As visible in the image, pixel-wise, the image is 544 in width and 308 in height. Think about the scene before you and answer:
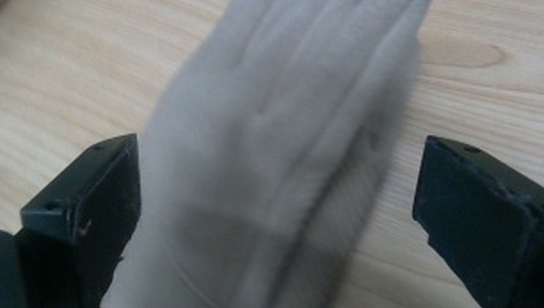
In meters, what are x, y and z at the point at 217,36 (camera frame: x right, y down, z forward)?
(-0.027, -0.057, 0.185)

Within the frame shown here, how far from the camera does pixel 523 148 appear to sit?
153 mm

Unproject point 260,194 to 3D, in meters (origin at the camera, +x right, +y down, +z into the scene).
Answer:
(-0.005, 0.015, 0.144)

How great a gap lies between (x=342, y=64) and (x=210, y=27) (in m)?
0.08

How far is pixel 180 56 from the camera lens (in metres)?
0.19

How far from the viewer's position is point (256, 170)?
151mm

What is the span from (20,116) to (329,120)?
16.0cm

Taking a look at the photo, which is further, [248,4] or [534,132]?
[248,4]

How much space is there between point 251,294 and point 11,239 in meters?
0.08

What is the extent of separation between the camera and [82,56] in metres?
0.20

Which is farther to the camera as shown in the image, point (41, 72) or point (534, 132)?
point (41, 72)

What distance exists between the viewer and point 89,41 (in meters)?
0.21

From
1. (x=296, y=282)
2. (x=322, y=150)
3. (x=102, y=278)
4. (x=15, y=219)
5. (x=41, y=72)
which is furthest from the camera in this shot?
(x=41, y=72)

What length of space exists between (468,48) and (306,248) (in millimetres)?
114

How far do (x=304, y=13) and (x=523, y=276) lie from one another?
5.54 inches

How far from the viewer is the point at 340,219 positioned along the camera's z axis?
0.14 m

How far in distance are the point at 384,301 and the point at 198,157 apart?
8.8cm

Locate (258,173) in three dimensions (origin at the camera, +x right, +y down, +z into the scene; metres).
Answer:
(-0.005, 0.007, 0.149)

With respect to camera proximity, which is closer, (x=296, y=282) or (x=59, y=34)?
(x=296, y=282)

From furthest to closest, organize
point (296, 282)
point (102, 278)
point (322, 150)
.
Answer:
point (322, 150) > point (296, 282) > point (102, 278)

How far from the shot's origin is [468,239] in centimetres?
8.4

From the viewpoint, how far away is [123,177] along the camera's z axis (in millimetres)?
87

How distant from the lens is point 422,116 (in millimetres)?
163
